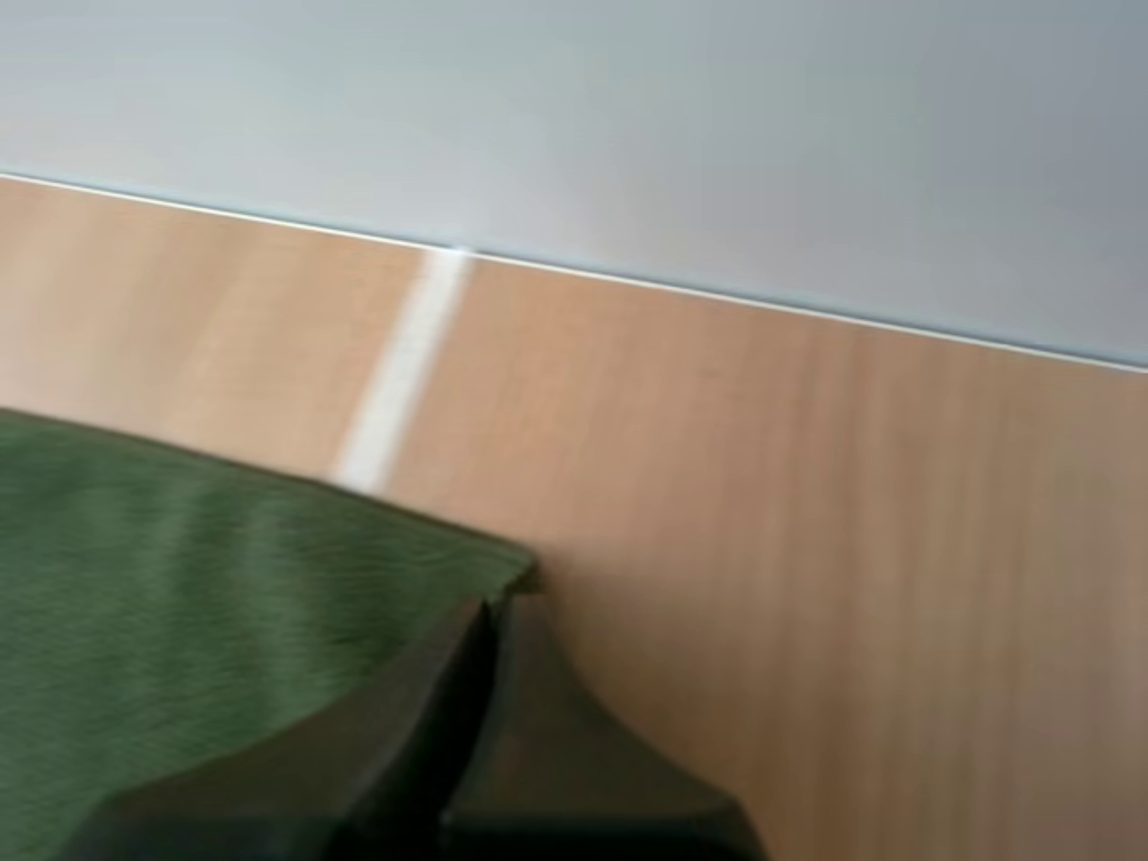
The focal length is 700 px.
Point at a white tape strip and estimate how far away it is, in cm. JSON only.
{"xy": [404, 368], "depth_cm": 17.0}
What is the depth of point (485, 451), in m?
0.158
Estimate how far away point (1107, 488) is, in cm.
13.1
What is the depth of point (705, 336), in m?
0.157
